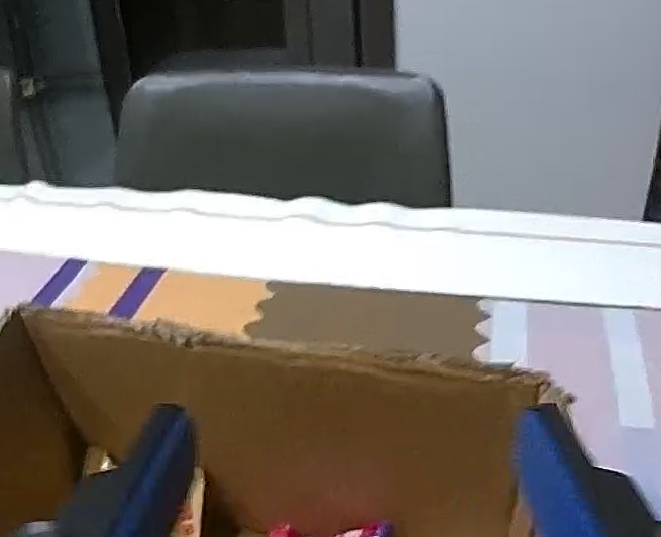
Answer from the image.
Could you estimate how far pixel (282, 237) is from the camera?
Options: 56.6 cm | 34.2 cm
56.6 cm
Camera-wise, pixel (349, 137) or pixel (636, 48), which is closer?
Options: pixel (636, 48) | pixel (349, 137)
pixel (349, 137)
How much distance separates the camera from pixel (338, 432)?
Options: 24.5 cm | 46.6 cm | 88.4 cm
24.5 cm
How far back from the lens is pixel (289, 511)?
Options: 19.6 cm | 29.0 cm
29.0 cm
Is the distance from the camera to pixel (443, 284) greater than the distance to pixel (357, 61)?
Options: Yes | No
No
